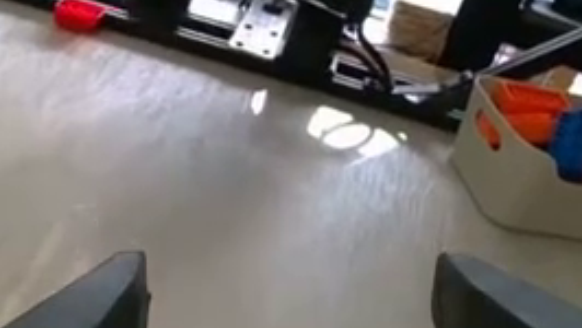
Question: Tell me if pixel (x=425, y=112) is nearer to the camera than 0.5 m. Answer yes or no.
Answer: No.

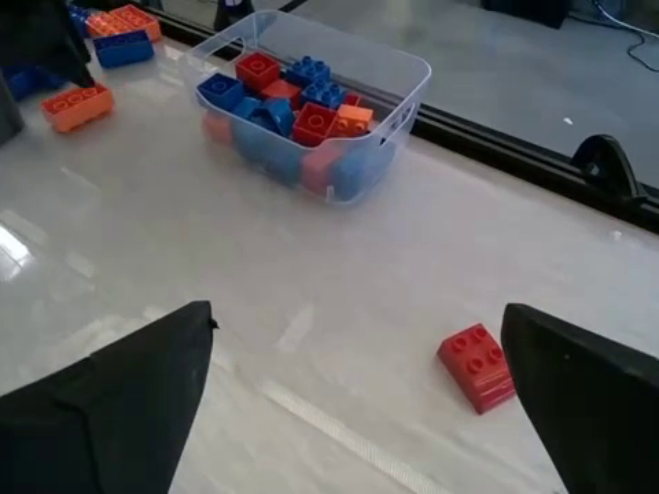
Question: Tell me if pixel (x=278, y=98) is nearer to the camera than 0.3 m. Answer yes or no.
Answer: No.

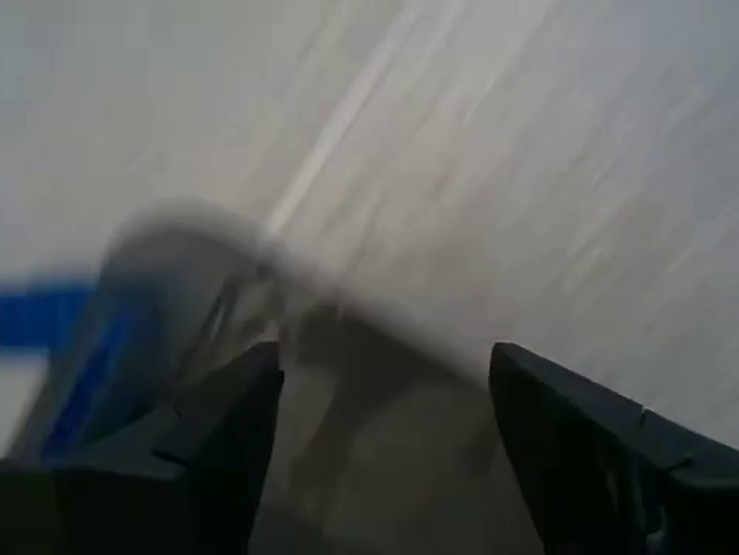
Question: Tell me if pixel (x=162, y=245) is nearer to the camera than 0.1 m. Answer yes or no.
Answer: No.

